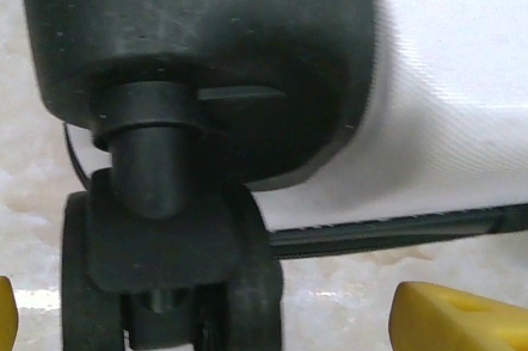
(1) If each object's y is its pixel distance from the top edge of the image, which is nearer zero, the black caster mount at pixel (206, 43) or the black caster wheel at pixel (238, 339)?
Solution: The black caster mount.
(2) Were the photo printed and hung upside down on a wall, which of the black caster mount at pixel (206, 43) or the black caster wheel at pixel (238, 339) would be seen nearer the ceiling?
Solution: The black caster wheel.
